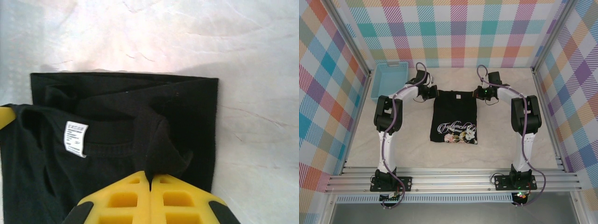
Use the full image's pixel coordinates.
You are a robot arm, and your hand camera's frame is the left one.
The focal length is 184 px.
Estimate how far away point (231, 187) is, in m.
0.111
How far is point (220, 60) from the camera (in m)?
0.116
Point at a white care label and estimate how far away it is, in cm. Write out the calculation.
Location: (75, 138)
Edges: (74, 153), (76, 122)
Apparent span = √((76 − 74)² + (153 − 122)²) = 31 px
True span ≈ 2.8 cm
Distance from the camera = focal length × true span / apparent span = 184 × 2.8 / 31 = 16.6 cm
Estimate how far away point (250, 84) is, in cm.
10.6
